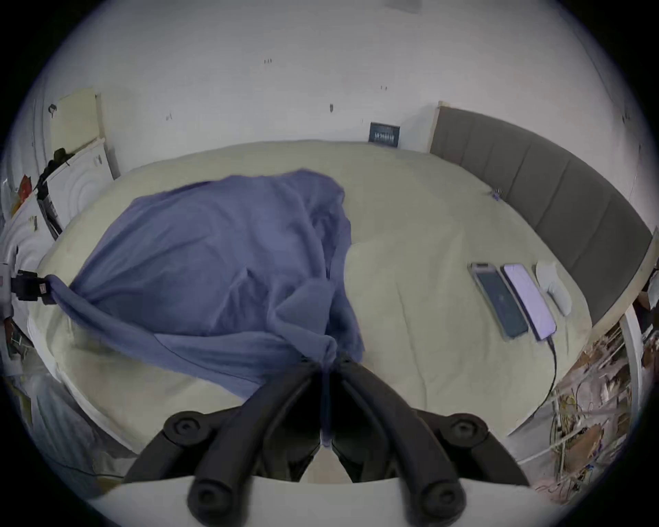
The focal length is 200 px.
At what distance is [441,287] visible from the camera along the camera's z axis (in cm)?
24.4

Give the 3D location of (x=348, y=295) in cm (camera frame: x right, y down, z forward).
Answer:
(2.2, 3.7, 23.1)

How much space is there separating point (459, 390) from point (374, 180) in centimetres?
47.8

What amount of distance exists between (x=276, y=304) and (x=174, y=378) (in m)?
0.150

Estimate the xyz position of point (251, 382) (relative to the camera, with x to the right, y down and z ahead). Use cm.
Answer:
(-7.1, 10.7, 14.6)

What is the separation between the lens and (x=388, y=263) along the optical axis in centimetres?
26.9

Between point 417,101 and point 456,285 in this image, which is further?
point 417,101

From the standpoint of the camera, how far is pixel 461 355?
0.178 meters

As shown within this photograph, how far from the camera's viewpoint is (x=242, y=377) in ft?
0.487

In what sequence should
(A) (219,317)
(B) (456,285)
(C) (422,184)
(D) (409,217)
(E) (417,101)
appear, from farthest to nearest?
(E) (417,101) > (C) (422,184) > (D) (409,217) > (B) (456,285) > (A) (219,317)

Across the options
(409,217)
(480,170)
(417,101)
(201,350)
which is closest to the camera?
(201,350)

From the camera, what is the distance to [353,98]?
2.535 feet

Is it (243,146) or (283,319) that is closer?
(283,319)

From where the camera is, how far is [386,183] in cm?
45.9

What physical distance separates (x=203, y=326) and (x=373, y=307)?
193mm

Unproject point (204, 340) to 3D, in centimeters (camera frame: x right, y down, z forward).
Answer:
(-12.6, 7.7, 16.0)

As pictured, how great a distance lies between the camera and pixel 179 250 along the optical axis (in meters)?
0.239

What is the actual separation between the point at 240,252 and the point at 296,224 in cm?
8.8

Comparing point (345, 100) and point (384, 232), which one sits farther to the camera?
point (345, 100)

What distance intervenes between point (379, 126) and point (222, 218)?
1014 millimetres

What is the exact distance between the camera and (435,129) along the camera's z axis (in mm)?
797

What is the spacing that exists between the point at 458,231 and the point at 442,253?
0.094m

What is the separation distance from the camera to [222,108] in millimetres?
719
